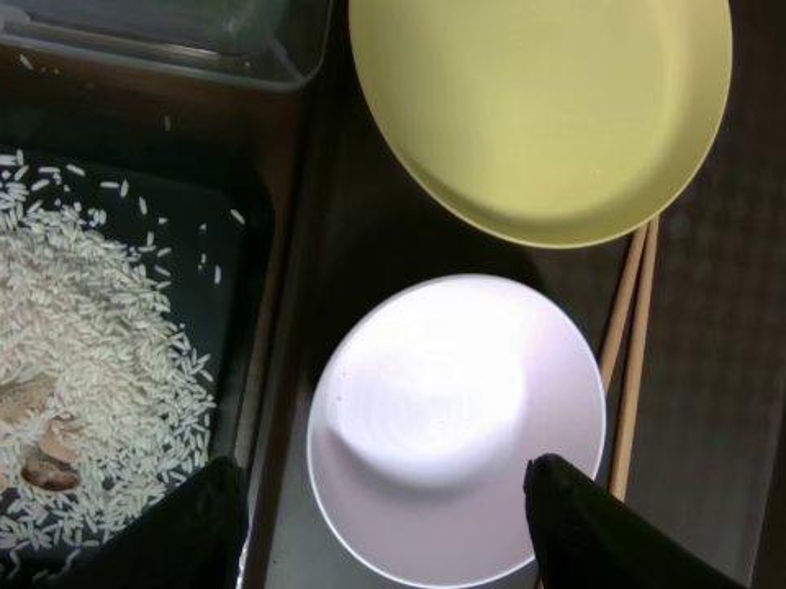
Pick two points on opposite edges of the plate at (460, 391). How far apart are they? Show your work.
True size ≈ 12.2 cm
Edges: (359, 558), (546, 300)
Apparent size = √((546 - 359)² + (558 - 300)²) = 319 px
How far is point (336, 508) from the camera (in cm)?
20.0
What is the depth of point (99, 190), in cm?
20.5
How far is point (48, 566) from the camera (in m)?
0.208
